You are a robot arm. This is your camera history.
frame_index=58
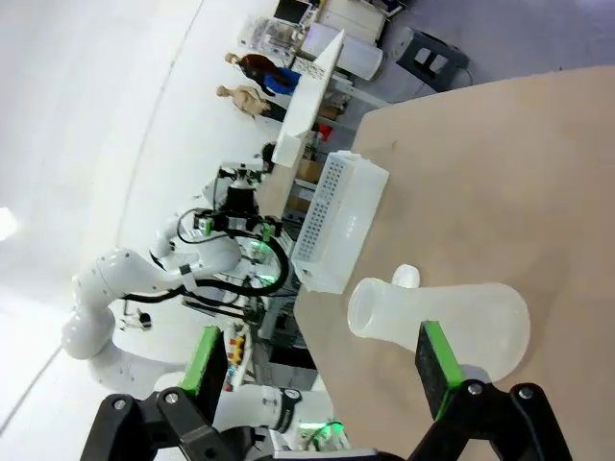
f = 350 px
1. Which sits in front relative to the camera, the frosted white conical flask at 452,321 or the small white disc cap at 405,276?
The frosted white conical flask, it seems.
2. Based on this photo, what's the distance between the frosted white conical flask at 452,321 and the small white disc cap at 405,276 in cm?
Approximately 24.5 centimetres.
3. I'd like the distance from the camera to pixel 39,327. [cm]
I'd estimate 319.5 centimetres.
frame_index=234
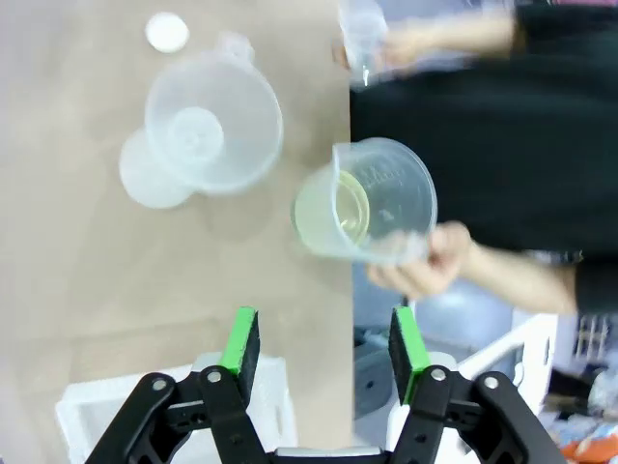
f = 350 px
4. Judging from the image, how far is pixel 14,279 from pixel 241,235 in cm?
They're about 30.8 centimetres apart.
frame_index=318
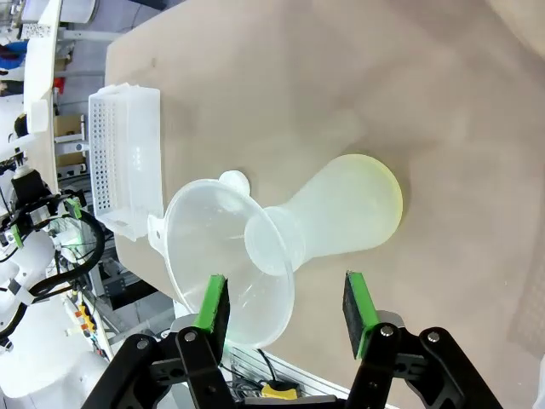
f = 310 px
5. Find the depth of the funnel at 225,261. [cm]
Estimated at 20.9 centimetres.
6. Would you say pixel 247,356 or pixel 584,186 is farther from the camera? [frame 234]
That's pixel 584,186.
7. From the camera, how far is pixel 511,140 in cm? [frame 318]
Close to 22.8 centimetres.
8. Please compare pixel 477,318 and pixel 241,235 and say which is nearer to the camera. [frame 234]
Pixel 241,235 is in front.
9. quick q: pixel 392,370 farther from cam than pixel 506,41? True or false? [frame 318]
False.
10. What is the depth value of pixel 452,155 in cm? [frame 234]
46.9 centimetres, roughly.
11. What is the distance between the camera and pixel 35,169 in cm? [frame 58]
Around 404.5 centimetres.
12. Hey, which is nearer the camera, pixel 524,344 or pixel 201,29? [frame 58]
Pixel 524,344 is closer.
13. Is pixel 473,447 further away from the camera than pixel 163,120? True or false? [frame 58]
False.
